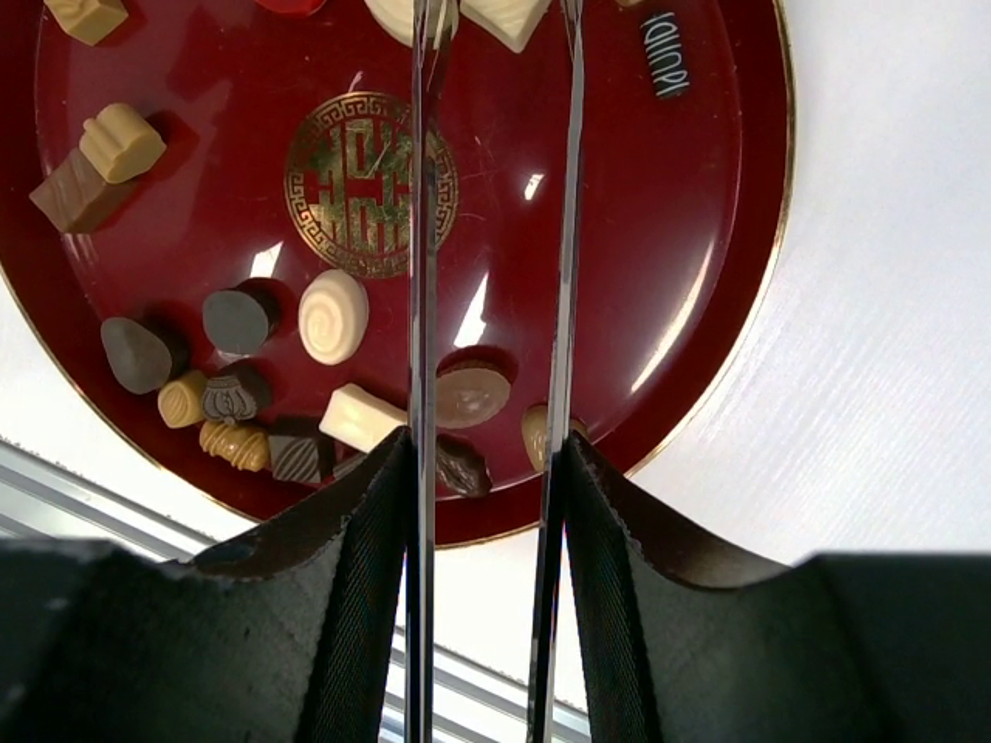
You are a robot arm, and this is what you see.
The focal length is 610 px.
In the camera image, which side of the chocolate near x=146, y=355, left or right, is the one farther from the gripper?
Left.

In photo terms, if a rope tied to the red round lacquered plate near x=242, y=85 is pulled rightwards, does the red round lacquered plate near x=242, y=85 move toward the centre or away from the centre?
Toward the centre.

